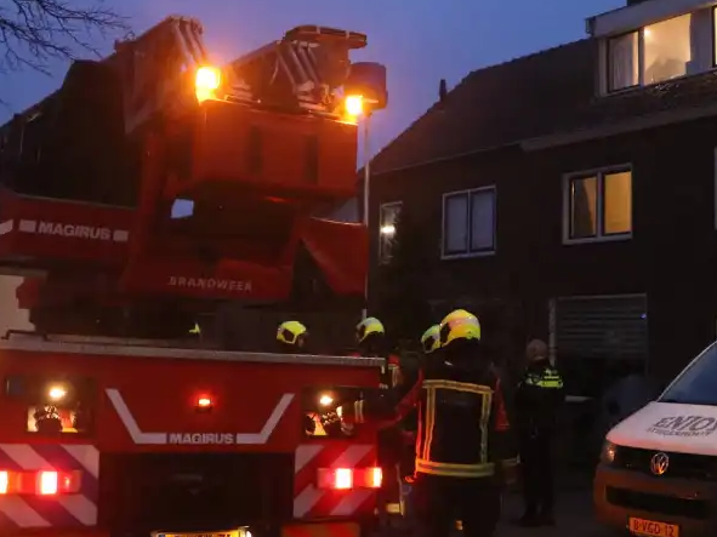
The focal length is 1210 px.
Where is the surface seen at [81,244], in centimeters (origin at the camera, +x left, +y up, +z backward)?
(193, 17, -847)

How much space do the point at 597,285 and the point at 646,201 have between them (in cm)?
176

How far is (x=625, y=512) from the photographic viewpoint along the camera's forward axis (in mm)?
9019

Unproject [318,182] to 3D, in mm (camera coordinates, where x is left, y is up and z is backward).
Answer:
(263, 565, -7973)

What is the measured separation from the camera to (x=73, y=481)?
6.77 meters

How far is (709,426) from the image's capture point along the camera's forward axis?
881 cm

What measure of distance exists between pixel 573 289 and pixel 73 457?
50.5 feet

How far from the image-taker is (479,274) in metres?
23.2

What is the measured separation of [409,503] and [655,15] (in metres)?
12.0

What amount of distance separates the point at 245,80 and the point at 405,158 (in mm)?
17768

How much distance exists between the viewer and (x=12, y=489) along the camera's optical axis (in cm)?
661

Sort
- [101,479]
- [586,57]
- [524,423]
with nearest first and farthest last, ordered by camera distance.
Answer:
[101,479] → [524,423] → [586,57]

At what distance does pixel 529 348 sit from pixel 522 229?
34.7ft

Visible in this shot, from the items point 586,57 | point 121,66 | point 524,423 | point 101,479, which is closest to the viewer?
point 101,479

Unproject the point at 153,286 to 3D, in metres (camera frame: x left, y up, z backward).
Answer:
(1.42, -0.13, -8.37)

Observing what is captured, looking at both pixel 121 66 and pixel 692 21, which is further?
pixel 692 21

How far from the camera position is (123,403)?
6.90 meters

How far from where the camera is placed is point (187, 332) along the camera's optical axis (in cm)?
941

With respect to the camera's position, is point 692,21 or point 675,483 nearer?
point 675,483

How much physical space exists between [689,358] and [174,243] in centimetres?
1258

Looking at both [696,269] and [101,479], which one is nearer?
[101,479]

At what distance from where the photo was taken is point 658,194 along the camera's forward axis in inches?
777

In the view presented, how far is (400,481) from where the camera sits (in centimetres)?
1022
